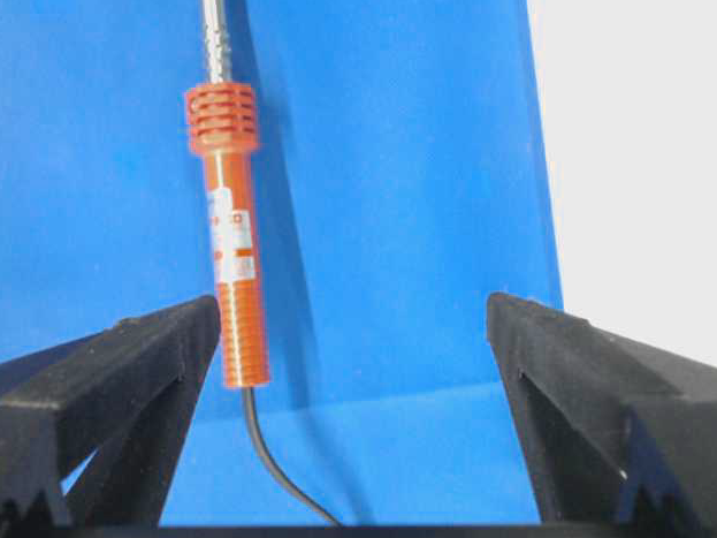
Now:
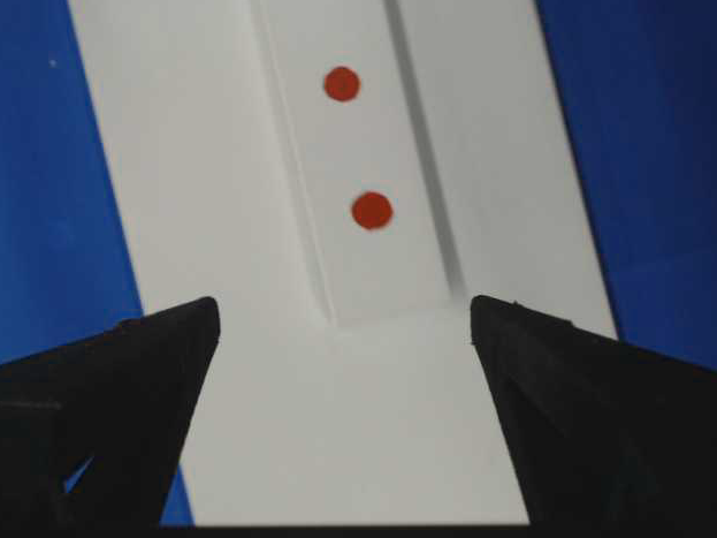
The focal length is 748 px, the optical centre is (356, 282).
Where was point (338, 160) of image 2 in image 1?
out of view
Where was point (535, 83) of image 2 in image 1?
out of view
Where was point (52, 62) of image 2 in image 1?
out of view
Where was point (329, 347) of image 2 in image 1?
out of view
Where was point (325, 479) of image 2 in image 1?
out of view
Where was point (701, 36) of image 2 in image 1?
out of view
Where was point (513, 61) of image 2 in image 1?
out of view
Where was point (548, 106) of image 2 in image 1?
out of view
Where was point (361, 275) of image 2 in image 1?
out of view
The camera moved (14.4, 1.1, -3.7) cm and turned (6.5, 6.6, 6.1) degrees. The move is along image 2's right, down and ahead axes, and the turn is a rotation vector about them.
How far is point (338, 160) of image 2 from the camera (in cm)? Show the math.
Match in image 1: out of view, so can't triangulate
Depth: about 34.9 cm
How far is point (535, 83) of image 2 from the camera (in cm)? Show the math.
Match in image 1: out of view, so can't triangulate
Depth: about 37.7 cm
